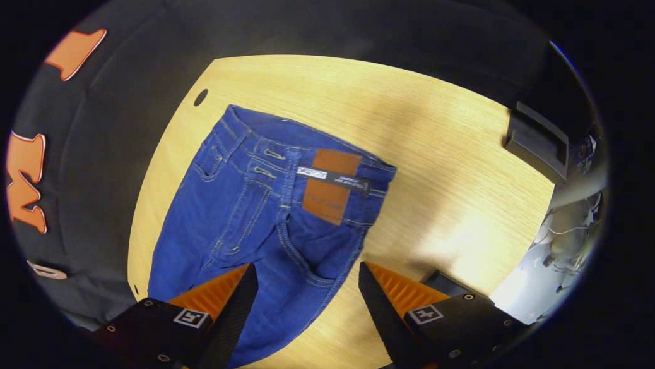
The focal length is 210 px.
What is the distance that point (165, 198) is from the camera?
33.0cm

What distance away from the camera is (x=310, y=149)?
0.546 ft

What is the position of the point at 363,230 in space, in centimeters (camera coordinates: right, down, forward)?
(2.6, 3.7, 14.0)

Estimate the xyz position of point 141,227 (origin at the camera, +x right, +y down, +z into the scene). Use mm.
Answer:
(-538, 150, 387)

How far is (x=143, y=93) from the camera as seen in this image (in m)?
0.299

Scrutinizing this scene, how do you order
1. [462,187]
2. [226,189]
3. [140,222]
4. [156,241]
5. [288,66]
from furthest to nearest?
[140,222], [156,241], [288,66], [226,189], [462,187]

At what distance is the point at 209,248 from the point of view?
219 mm

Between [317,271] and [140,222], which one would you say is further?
[140,222]

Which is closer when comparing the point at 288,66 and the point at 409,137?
the point at 409,137

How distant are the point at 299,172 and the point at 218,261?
0.171m

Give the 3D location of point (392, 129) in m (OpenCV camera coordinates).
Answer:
(0.063, -0.058, 0.178)

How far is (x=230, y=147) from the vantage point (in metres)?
0.250

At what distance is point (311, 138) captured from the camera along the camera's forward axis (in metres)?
0.201

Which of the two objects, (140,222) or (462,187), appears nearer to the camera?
(462,187)

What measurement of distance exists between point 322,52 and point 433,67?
40.4 centimetres

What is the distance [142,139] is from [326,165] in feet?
1.866

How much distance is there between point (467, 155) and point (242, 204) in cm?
23.1

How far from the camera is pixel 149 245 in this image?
34.4 centimetres

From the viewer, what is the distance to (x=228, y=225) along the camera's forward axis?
0.211m

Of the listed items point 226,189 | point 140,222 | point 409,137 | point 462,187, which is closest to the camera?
point 462,187

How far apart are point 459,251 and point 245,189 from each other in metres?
0.220

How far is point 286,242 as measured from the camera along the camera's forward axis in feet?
0.568

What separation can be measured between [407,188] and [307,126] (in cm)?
12.8
